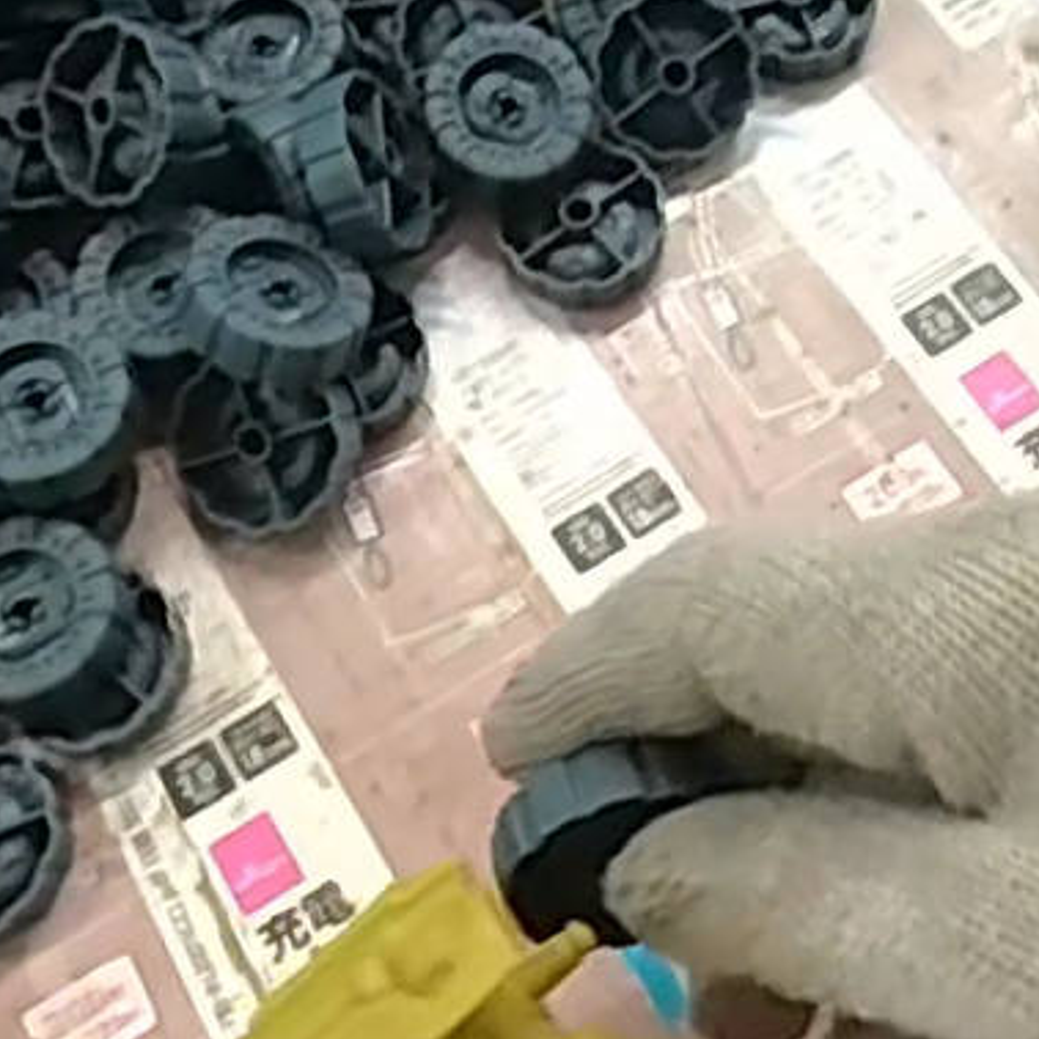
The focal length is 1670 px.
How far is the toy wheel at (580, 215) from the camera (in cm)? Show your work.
Edges: (597, 139), (597, 311)
Physical size ≈ 4.0 cm
Size in the image = 311 - 139 = 172 px
Depth = focal length · physical size / size in the image = 1670 · 4.0 / 172 = 38.8 cm
